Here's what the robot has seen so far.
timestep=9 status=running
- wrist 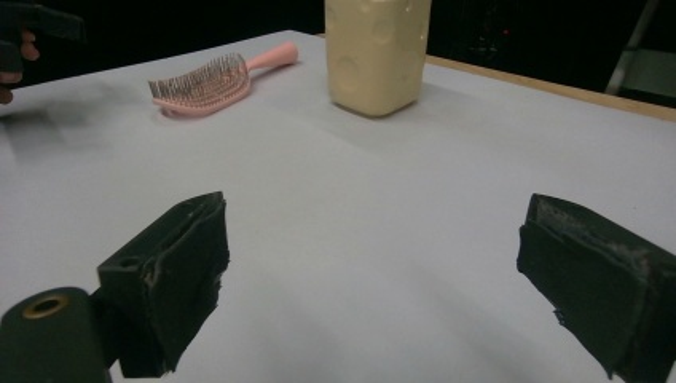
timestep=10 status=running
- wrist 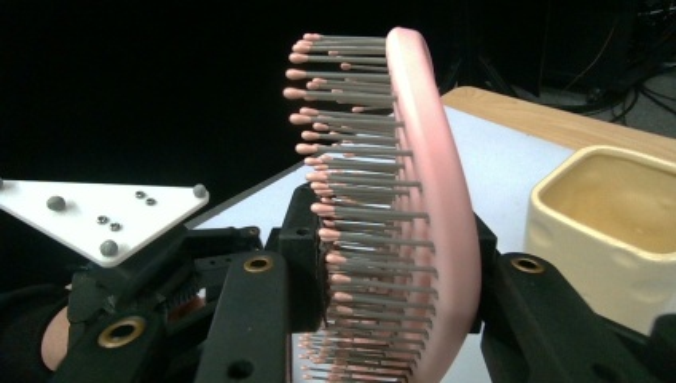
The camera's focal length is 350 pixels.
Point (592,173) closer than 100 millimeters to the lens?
no

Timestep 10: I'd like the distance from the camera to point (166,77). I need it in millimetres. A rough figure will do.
Point (166,77) appears at a camera distance of 1031 millimeters.

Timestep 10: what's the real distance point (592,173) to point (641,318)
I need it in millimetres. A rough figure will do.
Point (641,318) lies at a distance from point (592,173) of about 99 millimeters.

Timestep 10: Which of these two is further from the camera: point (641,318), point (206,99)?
From the camera's viewpoint, the farther of point (641,318) and point (206,99) is point (206,99).

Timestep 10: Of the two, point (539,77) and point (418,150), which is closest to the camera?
The nearer to the camera, of point (539,77) and point (418,150), is point (418,150).

